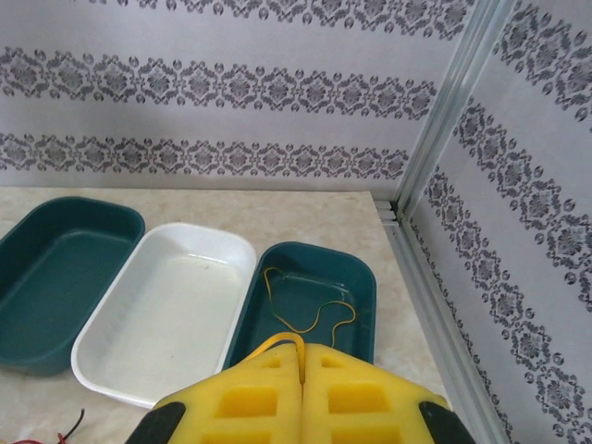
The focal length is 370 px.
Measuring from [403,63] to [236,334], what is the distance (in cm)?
46.4

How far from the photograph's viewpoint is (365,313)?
49.2cm

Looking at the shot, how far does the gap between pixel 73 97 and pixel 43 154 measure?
12.6 cm

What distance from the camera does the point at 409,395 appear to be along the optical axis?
66mm

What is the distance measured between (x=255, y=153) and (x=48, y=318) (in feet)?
1.296

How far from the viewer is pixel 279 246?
20.65 inches

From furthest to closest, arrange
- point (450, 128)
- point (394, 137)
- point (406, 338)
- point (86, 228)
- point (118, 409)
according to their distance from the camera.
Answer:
point (394, 137) > point (450, 128) > point (86, 228) > point (406, 338) > point (118, 409)

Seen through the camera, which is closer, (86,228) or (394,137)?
(86,228)

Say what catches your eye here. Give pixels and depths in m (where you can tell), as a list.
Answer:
- wiry yellow cable [314, 325]
- smooth teal tub [356, 277]: 0.535 m
- white tray [166, 314]: 0.496 m

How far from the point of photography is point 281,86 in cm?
56.4

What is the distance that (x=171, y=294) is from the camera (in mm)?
518

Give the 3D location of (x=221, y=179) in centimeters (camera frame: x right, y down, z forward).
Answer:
(-13.8, -8.5, 67.5)

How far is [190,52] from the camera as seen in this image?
510 millimetres

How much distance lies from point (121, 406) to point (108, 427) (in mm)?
23

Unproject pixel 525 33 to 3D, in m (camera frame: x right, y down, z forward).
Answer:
(0.291, -0.244, 0.456)

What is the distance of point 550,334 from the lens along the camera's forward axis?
0.424 m

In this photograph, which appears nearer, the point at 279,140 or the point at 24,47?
the point at 24,47

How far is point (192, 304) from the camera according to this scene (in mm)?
512
